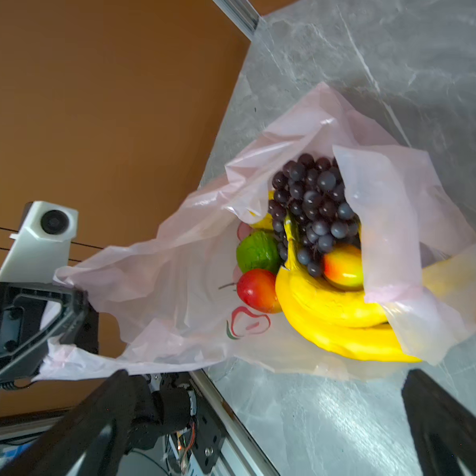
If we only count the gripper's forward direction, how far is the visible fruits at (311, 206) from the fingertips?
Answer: 19.4 cm.
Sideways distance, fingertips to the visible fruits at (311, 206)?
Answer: 4.4 cm to the right.
